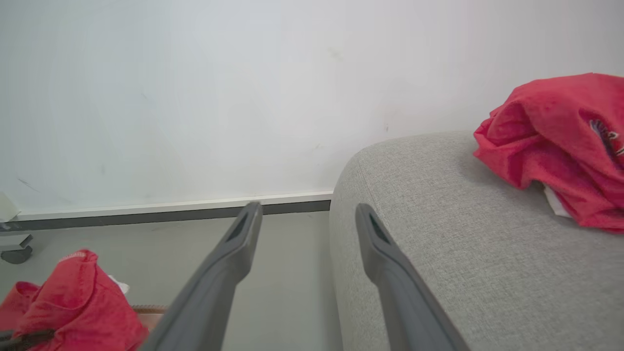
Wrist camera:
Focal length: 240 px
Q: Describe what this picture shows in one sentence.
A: Two dark gripper fingers reach into a view of a grey upholstered piece of furniture with a crumpled red cloth on it, another red cloth at the lower left, a grey floor and a white wall.
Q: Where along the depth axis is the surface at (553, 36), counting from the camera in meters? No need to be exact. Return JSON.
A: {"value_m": 0.47}
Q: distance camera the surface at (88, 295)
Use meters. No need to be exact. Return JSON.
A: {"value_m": 0.26}
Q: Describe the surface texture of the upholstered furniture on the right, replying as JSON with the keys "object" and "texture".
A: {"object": "upholstered furniture", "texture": "finely woven, speckled fabric"}
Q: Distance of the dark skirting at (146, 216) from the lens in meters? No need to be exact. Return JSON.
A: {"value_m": 0.73}
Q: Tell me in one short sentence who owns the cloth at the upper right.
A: I can't tell from the photo who owns it.
